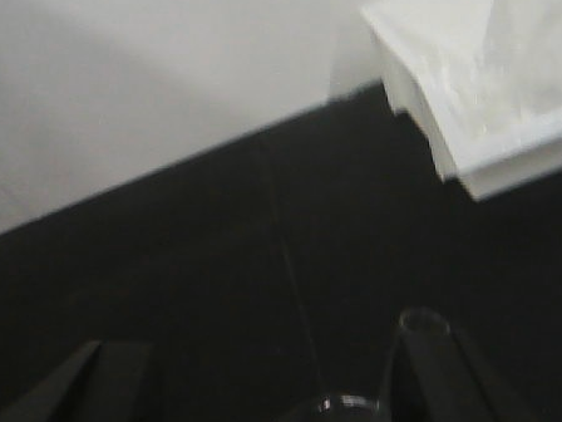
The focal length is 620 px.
### Is the surface at column 285, row 183 more in the foreground than the surface at column 423, row 220?
no

### Guess how far the surface at column 410, row 18 is from the lens. Report lengths in inches. Just the number.
24.1

### Please report the distance between the lens and the surface at column 299, row 89. Report lengths in inches. Just the number.
28.0

### Give the 3D distance separating the surface at column 410, row 18 and the surface at column 477, row 377. Report lengths in inches. Just the number.
22.3

### 44 in — is the surface at column 408, row 152 closer than that to the camera?
yes

### Looking at this photo, what's the depth of the surface at column 477, row 377 in inches? Just the number.
3.8

